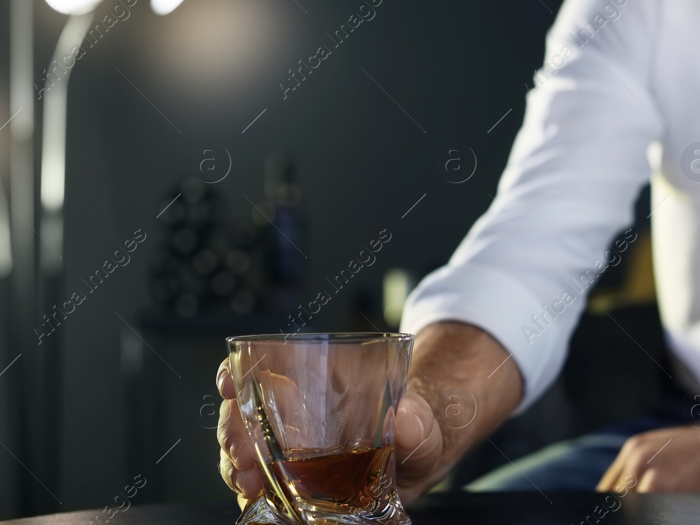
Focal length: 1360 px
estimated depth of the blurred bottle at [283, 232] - 2.11 meters
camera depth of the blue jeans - 1.07 meters
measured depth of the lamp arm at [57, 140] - 1.88 meters
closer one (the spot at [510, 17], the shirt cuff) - the shirt cuff
